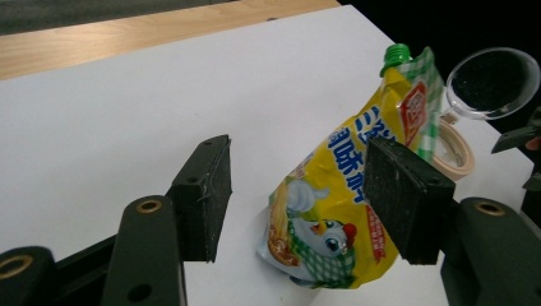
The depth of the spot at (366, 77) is 19 inches.
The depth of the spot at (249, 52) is 16 inches.
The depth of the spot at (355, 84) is 18 inches.
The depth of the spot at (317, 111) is 16 inches.
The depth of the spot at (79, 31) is 14 inches.
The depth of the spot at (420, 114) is 6 inches.
